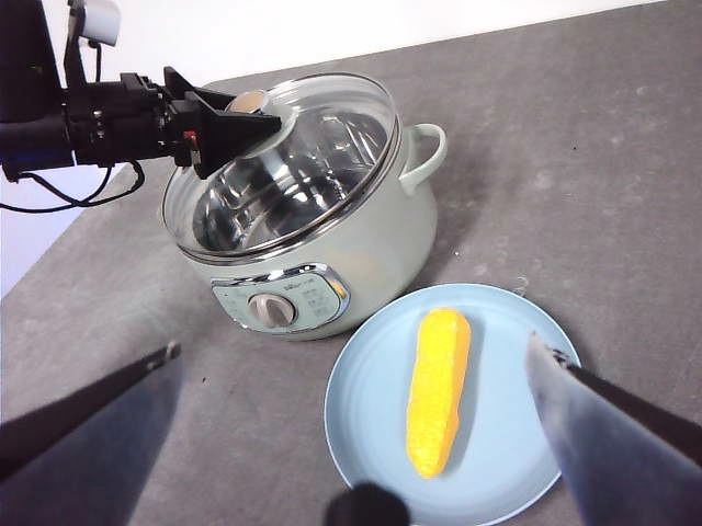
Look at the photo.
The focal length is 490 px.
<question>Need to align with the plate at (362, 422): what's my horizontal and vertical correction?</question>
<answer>Right by 0.3 cm, then down by 19.7 cm.</answer>
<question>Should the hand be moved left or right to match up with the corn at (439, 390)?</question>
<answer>Right.</answer>
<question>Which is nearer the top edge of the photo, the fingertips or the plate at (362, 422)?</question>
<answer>The fingertips.</answer>
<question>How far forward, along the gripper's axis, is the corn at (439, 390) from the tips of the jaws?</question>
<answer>18.9 cm.</answer>
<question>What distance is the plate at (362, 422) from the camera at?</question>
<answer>40.5 cm.</answer>
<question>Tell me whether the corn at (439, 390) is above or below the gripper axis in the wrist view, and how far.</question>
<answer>Down by 14.7 cm.</answer>
